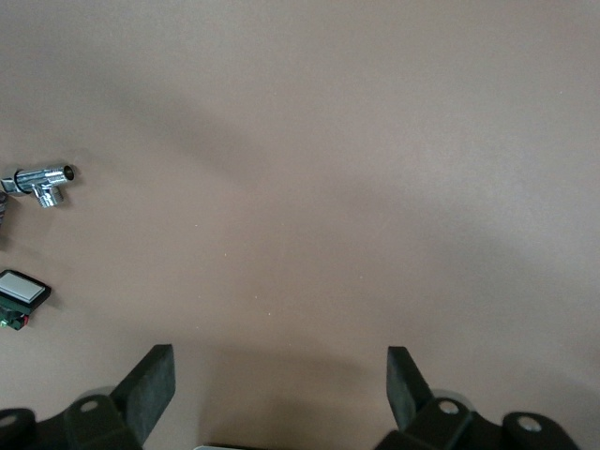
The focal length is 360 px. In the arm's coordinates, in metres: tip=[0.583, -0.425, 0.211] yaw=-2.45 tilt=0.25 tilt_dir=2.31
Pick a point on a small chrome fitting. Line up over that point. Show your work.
Small chrome fitting: at (42, 181)
Going straight down, the gripper lands at: (289, 220)
Error right in the picture ≈ -0.229 m
Error up in the picture ≈ 0.049 m
Picture right, in the arm's axes = (cos(yaw), sin(yaw)) = (cos(-2.45), sin(-2.45)) = (-0.770, -0.638)
Picture up, in the arm's axes = (-sin(yaw), cos(yaw)) = (0.638, -0.770)
Move = error right × picture right + error up × picture up = -0.229 × (-0.770, -0.638) + 0.049 × (0.638, -0.770) = (0.208, 0.108) m
Target = tip + move = (0.583, -0.425) + (0.208, 0.108) = (0.791, -0.317) m
Length of the move = √(0.208² + 0.108²) = 0.234 m
Lined up already (within 0.02 m)? 0.234 ≥ 0.02, so no
